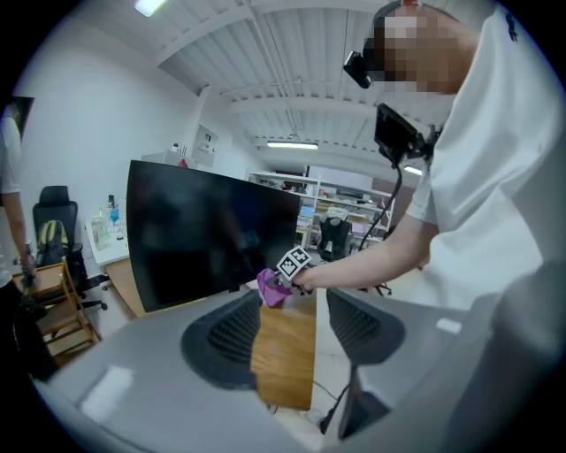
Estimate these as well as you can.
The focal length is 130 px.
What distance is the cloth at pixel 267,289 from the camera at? roughly 0.46 m
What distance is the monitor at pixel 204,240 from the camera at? roughly 0.30 m
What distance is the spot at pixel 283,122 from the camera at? roughly 2.32 m
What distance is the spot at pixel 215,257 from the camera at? roughly 0.33 m
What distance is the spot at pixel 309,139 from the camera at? roughly 2.80 m
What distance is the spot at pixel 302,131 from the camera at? roughly 2.53 m
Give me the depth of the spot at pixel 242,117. roughly 2.22 m
